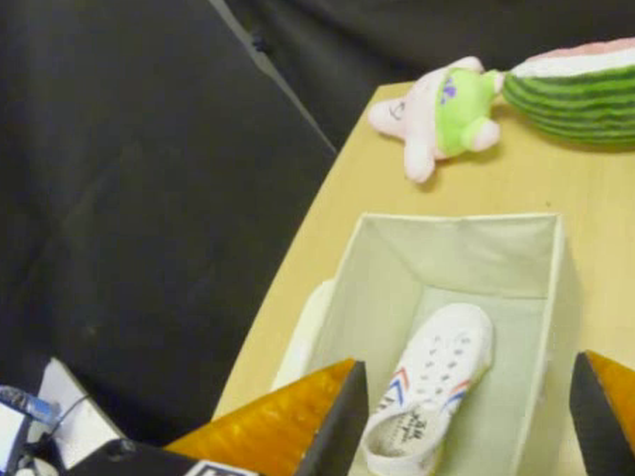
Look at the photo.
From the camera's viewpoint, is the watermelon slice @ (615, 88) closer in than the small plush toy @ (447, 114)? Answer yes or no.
Yes

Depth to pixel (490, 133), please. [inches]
Around 22.3 in

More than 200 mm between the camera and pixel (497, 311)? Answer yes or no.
Yes

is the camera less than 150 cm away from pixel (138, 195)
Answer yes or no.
Yes

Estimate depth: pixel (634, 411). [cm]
Around 9.3 cm

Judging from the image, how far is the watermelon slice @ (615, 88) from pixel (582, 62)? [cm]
Around 5.7 cm

